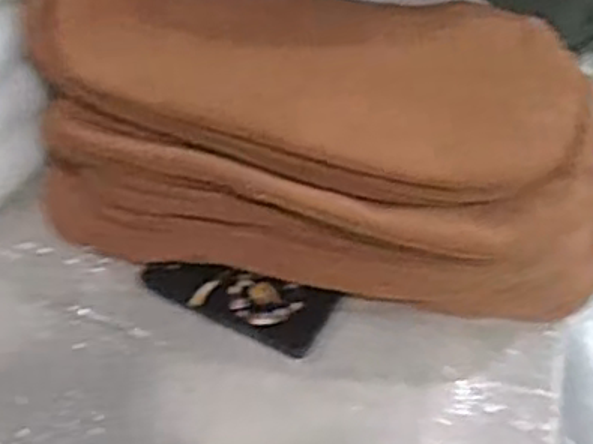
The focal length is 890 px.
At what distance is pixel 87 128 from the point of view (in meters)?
0.745

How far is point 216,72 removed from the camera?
737 millimetres

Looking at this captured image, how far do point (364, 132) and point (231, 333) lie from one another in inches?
7.72

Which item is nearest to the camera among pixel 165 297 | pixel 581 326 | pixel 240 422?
pixel 240 422

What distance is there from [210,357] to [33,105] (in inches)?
11.17

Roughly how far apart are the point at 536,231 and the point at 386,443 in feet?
0.669

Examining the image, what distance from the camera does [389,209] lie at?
27.56 inches

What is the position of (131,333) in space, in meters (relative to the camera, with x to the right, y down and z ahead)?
(-0.137, 0.093, 0.736)

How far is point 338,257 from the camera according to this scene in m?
0.723

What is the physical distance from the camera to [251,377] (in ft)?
2.317

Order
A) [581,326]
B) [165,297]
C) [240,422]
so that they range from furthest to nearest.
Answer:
[581,326] > [165,297] > [240,422]

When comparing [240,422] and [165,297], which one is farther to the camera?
[165,297]

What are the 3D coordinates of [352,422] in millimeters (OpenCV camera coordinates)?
(43, 153, 677)

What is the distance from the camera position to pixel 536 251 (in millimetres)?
707

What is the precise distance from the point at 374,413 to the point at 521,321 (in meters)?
0.150

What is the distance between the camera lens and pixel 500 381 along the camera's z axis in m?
0.697

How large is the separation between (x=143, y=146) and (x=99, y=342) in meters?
0.166

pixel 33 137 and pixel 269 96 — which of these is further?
pixel 33 137

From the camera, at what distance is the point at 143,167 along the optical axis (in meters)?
0.738

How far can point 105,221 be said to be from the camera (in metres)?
0.781

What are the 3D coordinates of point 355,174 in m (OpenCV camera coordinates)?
(0.046, -0.037, 0.695)

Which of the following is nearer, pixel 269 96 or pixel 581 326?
pixel 269 96

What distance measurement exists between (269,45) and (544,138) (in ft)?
0.811
